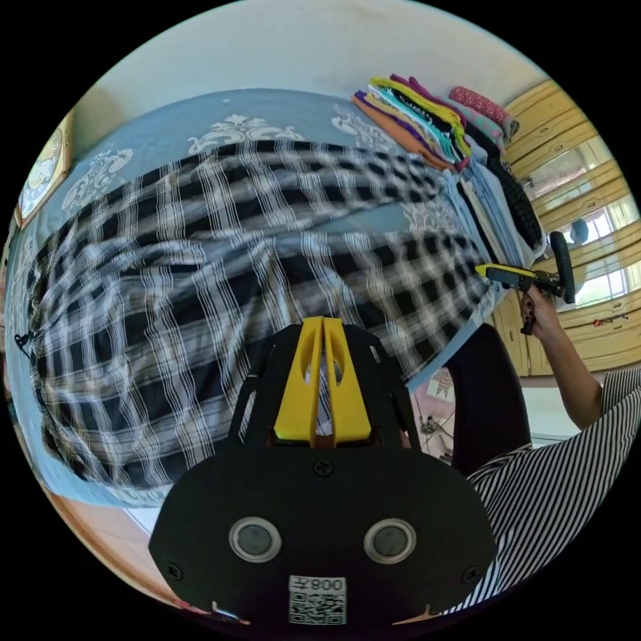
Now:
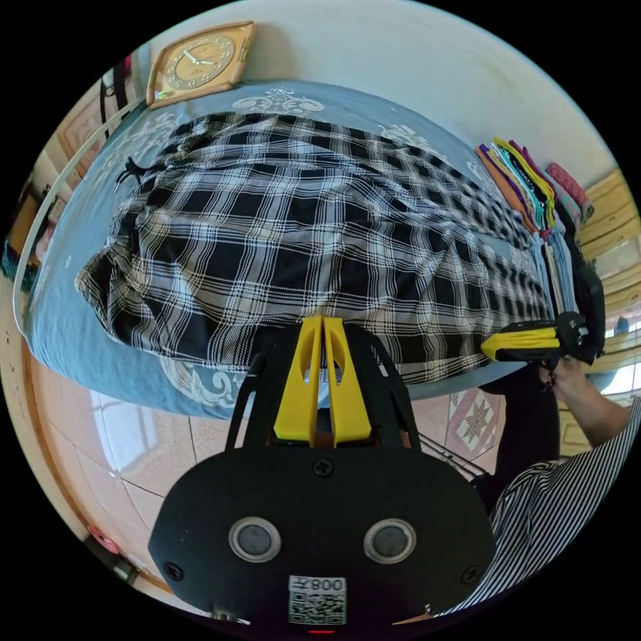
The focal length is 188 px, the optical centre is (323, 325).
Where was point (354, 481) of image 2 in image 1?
on the gripper
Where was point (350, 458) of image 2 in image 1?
on the gripper
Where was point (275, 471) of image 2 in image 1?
on the gripper
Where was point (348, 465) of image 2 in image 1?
on the gripper
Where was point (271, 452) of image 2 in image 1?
on the gripper
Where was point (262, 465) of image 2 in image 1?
on the gripper
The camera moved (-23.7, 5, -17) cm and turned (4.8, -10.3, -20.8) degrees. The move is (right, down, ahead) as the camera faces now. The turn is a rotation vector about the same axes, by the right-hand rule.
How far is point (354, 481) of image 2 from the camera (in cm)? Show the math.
Match in image 1: it moves with the camera, so can't triangulate
Estimated depth ≈ 4.3 cm
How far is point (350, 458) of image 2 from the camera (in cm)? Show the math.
Match in image 1: it moves with the camera, so can't triangulate
Estimated depth ≈ 4.9 cm
